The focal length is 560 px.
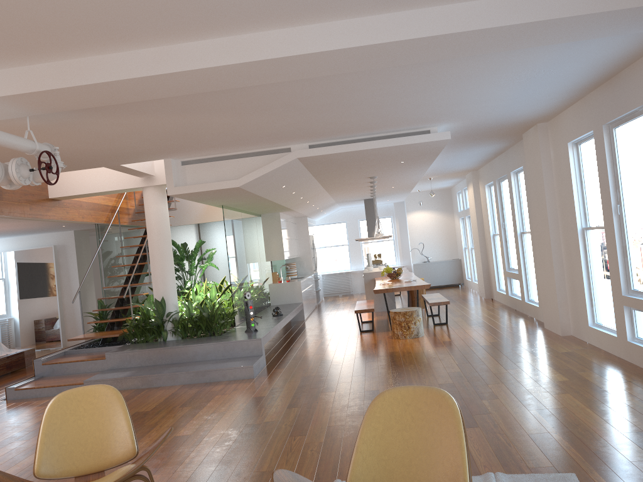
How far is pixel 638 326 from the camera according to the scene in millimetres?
5344

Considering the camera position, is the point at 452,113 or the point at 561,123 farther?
the point at 561,123

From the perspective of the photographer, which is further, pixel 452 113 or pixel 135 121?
pixel 452 113

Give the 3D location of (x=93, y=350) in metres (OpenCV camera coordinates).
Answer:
(-3.23, 1.56, 7.91)

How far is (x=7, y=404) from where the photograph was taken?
6572mm

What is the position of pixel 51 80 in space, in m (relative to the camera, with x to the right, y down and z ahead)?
(-1.72, -1.02, 3.56)

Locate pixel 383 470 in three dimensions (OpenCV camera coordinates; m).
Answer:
(0.27, 1.02, 2.47)

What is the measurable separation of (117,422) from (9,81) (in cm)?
227

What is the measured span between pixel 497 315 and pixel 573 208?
3.26 meters

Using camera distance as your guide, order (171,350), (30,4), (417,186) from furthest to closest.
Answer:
1. (417,186)
2. (171,350)
3. (30,4)

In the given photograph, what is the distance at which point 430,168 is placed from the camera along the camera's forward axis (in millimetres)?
10487

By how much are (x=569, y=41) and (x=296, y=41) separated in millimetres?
1849

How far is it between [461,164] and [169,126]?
6648 millimetres

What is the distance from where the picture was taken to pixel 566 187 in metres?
6.64

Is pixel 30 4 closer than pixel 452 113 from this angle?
Yes

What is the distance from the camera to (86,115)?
4517 mm

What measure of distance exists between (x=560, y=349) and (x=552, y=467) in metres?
3.33

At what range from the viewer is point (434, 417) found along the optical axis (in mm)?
2491

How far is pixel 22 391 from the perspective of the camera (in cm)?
678

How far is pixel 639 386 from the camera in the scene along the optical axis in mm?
4624

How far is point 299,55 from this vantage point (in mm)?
3431

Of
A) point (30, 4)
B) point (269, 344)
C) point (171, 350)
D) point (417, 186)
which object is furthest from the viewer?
point (417, 186)

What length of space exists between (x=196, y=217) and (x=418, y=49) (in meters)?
9.32
